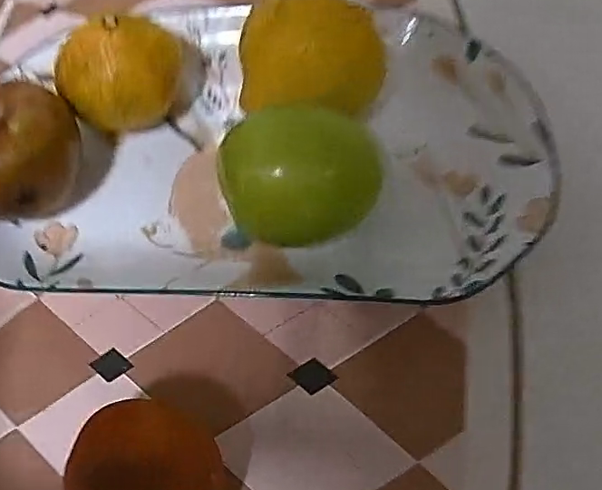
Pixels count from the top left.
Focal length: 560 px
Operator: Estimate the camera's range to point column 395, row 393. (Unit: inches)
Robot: 8.4 inches.
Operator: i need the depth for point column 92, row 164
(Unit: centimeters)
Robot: 25.8 centimeters.
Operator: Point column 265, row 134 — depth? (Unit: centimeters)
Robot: 19.4 centimeters.
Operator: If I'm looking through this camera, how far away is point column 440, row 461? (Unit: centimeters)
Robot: 20.0 centimeters.
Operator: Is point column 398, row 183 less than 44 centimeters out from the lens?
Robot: Yes.
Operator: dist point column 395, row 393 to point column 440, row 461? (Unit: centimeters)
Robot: 3.2 centimeters.
